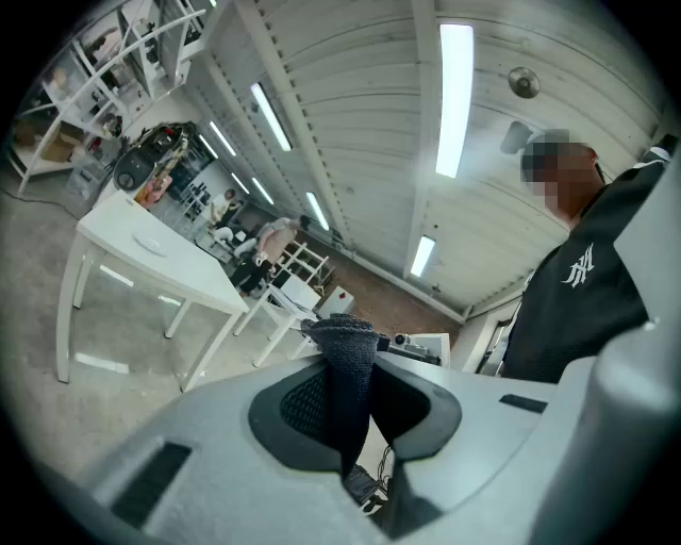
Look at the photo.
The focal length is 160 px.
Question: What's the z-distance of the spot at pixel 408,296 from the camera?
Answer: about 4.35 meters

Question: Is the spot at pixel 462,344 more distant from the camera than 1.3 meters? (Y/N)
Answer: Y

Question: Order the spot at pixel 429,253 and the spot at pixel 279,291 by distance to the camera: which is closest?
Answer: the spot at pixel 279,291

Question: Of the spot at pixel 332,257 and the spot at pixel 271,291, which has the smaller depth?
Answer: the spot at pixel 271,291

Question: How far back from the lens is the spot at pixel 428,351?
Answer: about 0.22 meters

